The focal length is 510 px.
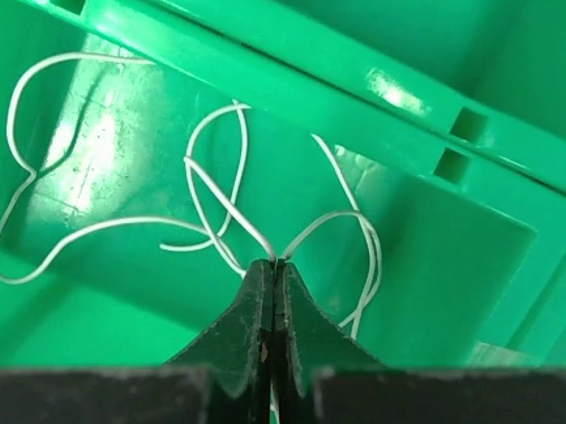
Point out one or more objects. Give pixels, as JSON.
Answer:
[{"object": "separate white cable", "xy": [115, 222]}]

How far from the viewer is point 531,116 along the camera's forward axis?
0.451 ft

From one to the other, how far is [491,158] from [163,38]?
0.07 m

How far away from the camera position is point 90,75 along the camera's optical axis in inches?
7.14

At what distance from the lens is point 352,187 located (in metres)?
0.19

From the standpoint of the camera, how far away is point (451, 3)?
17.7 centimetres

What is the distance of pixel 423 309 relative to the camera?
15.2 centimetres

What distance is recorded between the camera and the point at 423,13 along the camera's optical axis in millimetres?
178

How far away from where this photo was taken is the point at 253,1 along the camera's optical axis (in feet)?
0.34

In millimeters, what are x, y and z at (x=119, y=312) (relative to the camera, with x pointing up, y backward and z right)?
(-38, -194, -63)

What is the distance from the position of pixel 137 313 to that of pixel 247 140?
80 mm

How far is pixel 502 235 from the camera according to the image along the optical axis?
125mm

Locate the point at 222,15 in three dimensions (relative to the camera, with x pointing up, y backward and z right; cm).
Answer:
(4.1, -10.5, -1.2)

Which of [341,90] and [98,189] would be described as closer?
[341,90]

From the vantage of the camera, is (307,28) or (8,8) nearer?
(307,28)

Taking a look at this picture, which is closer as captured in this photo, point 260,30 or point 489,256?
point 260,30

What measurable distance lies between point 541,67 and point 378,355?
0.336ft

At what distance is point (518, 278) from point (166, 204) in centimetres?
12.5
